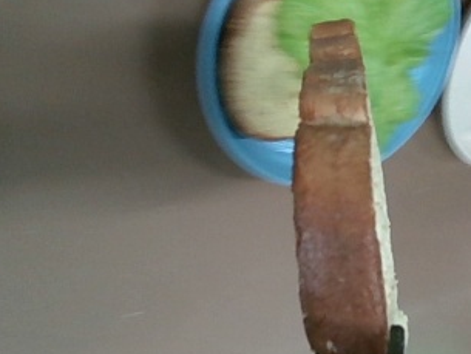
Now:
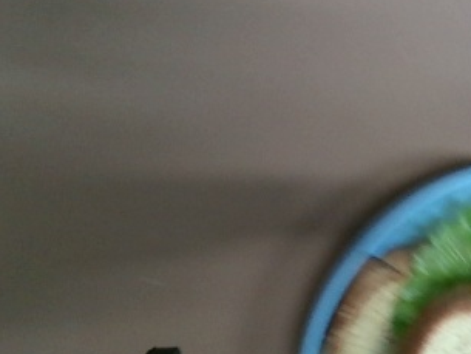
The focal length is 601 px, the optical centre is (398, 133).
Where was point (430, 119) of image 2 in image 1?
out of view
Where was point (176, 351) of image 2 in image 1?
on the gripper
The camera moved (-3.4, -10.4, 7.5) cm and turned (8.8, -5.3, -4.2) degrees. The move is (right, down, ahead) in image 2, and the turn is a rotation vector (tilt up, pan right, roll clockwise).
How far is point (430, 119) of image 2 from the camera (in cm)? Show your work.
In image 1: out of view, so can't triangulate
Depth by eye: about 30.6 cm
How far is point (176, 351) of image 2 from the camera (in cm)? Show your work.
In image 1: it moves with the camera, so can't triangulate
Depth by eye: about 14.9 cm
